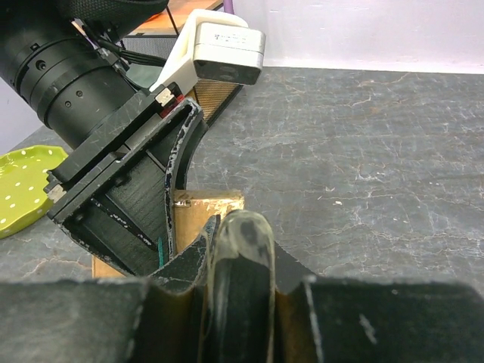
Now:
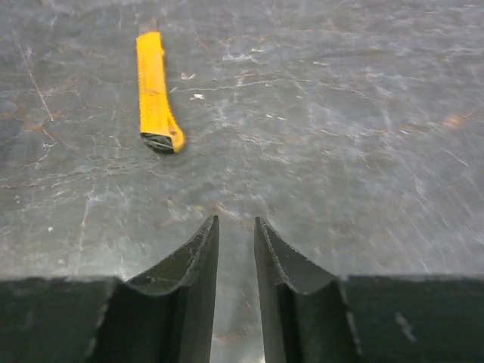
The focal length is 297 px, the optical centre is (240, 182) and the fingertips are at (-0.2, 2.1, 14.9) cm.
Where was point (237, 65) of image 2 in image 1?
[366, 183]
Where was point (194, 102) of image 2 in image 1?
[336, 206]
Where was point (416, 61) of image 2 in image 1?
out of view
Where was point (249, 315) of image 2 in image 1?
out of view
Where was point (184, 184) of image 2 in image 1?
[331, 262]
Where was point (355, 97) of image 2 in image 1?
[470, 209]
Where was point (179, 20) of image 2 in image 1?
[322, 154]
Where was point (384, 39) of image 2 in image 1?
out of view
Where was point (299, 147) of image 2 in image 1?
[424, 244]
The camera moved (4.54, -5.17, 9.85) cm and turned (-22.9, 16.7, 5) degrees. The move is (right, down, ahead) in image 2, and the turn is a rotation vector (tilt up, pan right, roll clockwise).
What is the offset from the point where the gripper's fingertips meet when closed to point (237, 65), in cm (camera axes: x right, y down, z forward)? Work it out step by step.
In image 1: (366, 183)
Lens distortion: small
With the camera's turn undone = (366, 183) rotated by (22.9, -16.7, -5) degrees = (273, 54)
Shift in x = 273 - 237 = 36 px
Pixels from centre = 273 - 240 = 33 px
Depth = (focal length * move right - pixels from centre * move ahead) / shift = (297 * 4.54 - 33 * 9.85) / 36 = (1348.38 - 325.05) / 36 = 1023.33 / 36 = 28.4 cm
Right of the camera = (x - centre x) * depth / focal length = (237 - 240) * 28.4 / 297 = -0.3 cm
Down from the camera = (y - centre y) * depth / focal length = (65 - 182) * 28.4 / 297 = -11.2 cm
From the fingertips = (right, down, depth) - fingertips = (-0.3, -11.2, 28.4) - (-0.2, 2.1, 14.9) = (-0.1, -13.3, 13.5) cm
Between the fingers? no
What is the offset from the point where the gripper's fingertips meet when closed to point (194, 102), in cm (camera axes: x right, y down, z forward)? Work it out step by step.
In image 1: (336, 206)
Lens distortion: small
With the camera's turn undone = (336, 206) rotated by (22.9, -16.7, -5) degrees = (244, 80)
Shift in x = 244 - 194 = 50 px
Pixels from centre = 244 - 240 = 4 px
Depth = (focal length * move right - pixels from centre * move ahead) / shift = (297 * 4.54 - 4 * 9.85) / 50 = (1348.38 - 39.4) / 50 = 1308.98 / 50 = 26.2 cm
Right of the camera = (x - centre x) * depth / focal length = (194 - 240) * 26.2 / 297 = -4.1 cm
Down from the camera = (y - centre y) * depth / focal length = (102 - 182) * 26.2 / 297 = -7.1 cm
From the fingertips = (right, down, depth) - fingertips = (-4.1, -7.1, 26.2) - (-0.2, 2.1, 14.9) = (-3.9, -9.2, 11.3) cm
Between the fingers? no
